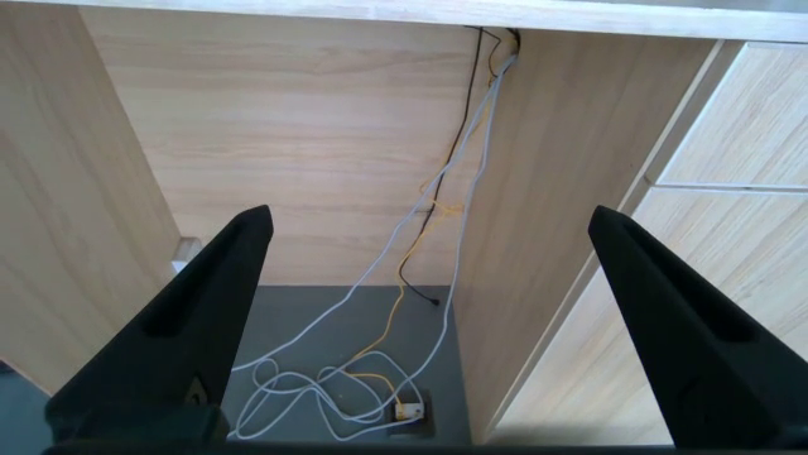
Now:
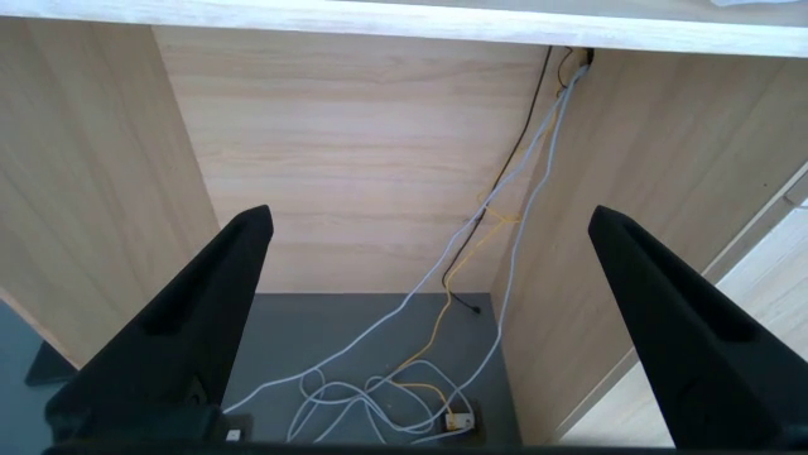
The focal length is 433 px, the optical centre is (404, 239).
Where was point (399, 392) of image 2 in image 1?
[351, 382]
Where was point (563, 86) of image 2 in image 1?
[494, 76]
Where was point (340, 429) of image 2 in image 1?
[289, 417]
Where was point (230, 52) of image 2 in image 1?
[163, 43]
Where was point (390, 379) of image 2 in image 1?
[343, 369]
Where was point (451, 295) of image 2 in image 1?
[407, 287]
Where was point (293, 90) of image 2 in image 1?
[230, 81]
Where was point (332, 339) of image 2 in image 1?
[288, 330]
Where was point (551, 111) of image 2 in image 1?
[487, 102]
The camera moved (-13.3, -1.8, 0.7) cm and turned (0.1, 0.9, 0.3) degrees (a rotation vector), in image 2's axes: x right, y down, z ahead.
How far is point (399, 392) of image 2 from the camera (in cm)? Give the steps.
In image 1: (351, 382)
Lens distortion: small
Without the rotation = (351, 382) rotated by (-0.1, -0.9, -0.3) degrees = (345, 383)
Disparity in x = 345 - 399 = -54 px
Pixels from centre = 345 - 404 = -59 px
Depth = (focal length · move right - pixels from centre · move ahead) / disparity = (433 · (-13.3) - (-59) · 0.7) / (-54) = (-5758.9 - (-41.3)) / (-54) = -5717.6 / (-54) = 105.9 cm
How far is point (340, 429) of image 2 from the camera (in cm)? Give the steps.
In image 1: (289, 417)
Lens distortion: small
Without the rotation = (289, 417) rotated by (-0.1, -0.9, -0.3) degrees = (283, 419)
Disparity in x = 283 - 340 = -57 px
Pixels from centre = 283 - 404 = -121 px
Depth = (focal length · move right - pixels from centre · move ahead) / disparity = (433 · (-13.3) - (-121) · 0.7) / (-57) = (-5758.9 - (-84.7)) / (-57) = -5674.2 / (-57) = 99.5 cm
